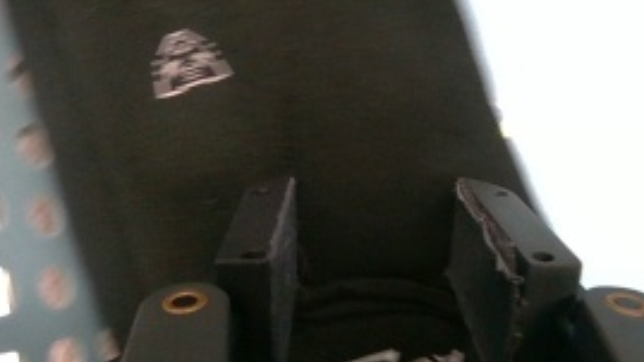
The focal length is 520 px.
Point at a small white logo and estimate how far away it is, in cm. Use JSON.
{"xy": [187, 63], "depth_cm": 9.9}
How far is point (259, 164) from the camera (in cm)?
10.2
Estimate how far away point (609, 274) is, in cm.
12.4
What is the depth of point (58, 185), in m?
0.098
